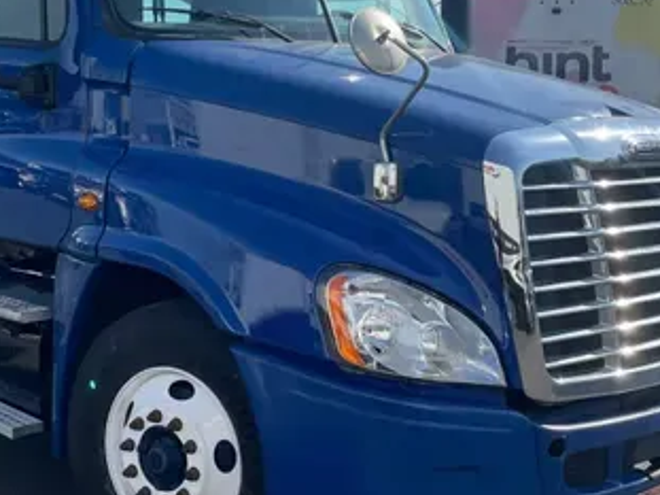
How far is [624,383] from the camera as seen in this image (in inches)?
146

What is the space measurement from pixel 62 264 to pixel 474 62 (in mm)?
1786

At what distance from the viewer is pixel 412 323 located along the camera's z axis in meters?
3.47

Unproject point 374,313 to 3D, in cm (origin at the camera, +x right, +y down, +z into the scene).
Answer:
(13, 19, 346)

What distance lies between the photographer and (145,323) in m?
3.97

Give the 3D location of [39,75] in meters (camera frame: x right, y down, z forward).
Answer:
(-1.16, -0.68, 4.52)

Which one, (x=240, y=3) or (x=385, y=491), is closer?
(x=385, y=491)

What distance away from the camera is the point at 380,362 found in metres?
3.45

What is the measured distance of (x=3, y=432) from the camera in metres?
4.43

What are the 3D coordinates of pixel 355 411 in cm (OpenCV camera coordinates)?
(7, 47, 341)

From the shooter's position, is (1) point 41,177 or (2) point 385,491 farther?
(1) point 41,177

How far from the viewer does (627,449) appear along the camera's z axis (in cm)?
374

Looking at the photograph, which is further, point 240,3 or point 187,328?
point 240,3

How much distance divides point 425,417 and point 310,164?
876 millimetres

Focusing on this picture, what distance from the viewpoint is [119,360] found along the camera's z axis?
402 centimetres

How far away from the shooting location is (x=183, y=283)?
3.79 meters

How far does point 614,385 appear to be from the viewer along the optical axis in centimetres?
368

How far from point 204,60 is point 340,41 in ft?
2.37

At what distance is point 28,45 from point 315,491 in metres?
2.24

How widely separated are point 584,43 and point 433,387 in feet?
37.2

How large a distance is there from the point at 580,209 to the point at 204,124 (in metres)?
1.28
